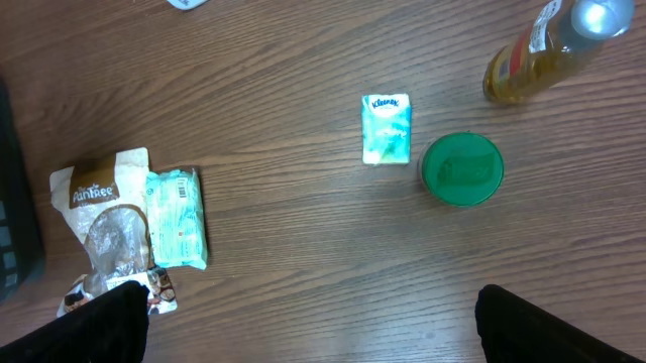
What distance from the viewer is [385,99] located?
1.146ft

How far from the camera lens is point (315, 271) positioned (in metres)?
0.407

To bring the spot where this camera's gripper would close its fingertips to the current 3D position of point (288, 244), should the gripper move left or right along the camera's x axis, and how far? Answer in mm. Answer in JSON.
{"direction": "left", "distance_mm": 40}

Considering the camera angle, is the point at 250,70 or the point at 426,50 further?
the point at 250,70

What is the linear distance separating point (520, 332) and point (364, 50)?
0.353 meters

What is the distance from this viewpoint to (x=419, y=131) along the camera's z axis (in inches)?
14.53

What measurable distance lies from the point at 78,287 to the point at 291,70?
1.345ft

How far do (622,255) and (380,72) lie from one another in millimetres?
317

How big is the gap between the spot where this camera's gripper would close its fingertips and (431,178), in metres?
0.221

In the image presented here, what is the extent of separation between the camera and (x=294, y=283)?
16.30 inches

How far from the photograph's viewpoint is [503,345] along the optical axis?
0.083 metres

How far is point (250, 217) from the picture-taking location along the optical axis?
421 mm

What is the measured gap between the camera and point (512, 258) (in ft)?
1.167

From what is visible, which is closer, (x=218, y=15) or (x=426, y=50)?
(x=426, y=50)

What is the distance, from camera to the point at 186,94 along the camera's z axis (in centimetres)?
43.0

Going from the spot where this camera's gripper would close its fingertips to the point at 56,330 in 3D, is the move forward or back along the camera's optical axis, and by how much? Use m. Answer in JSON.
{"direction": "back", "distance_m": 0.030}

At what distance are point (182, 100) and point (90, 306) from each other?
0.403 meters

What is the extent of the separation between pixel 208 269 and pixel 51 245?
0.875ft

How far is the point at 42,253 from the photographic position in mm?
496

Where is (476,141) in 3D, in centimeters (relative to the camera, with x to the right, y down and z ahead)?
(13.4, -3.3, 27.9)

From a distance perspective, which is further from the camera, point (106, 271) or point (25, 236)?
point (25, 236)

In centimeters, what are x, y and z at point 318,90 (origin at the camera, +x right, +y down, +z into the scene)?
(-0.2, -10.7, 39.1)

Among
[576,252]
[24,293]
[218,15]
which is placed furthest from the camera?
[24,293]

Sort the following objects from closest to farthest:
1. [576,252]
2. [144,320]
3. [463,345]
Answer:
1. [144,320]
2. [576,252]
3. [463,345]

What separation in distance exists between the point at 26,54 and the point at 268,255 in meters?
0.472

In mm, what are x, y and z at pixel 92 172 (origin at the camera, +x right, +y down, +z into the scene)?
(-309, -10, 440)

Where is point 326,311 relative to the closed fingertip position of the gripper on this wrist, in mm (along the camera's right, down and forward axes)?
(8, 128, 312)
